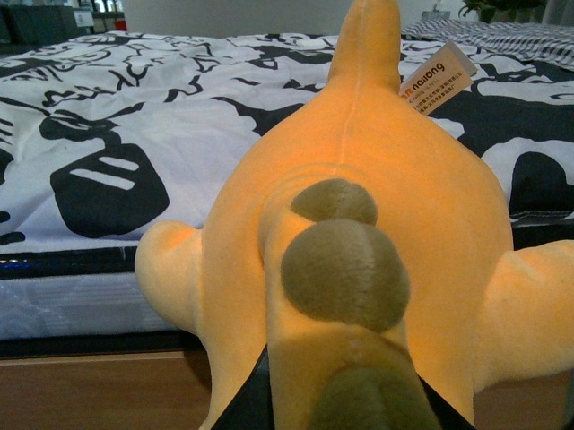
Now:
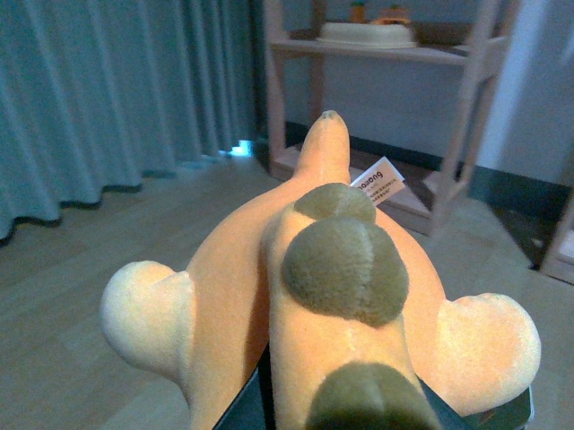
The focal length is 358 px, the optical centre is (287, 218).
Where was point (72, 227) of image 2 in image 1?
hidden
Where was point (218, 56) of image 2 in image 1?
hidden
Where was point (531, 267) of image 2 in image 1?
hidden
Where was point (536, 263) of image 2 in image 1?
hidden
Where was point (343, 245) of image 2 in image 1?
moved
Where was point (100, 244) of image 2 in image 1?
hidden
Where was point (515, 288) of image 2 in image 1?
hidden
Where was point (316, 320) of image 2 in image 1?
moved
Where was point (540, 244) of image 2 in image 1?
hidden
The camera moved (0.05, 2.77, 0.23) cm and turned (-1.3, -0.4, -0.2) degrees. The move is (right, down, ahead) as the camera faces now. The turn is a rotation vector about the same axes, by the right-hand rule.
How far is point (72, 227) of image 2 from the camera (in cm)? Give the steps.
Same point in image 1: hidden, so can't triangulate
Depth by eye ≈ 109.7 cm
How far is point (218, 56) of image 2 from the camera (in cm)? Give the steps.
Same point in image 1: hidden, so can't triangulate
Depth by eye ≈ 135.2 cm
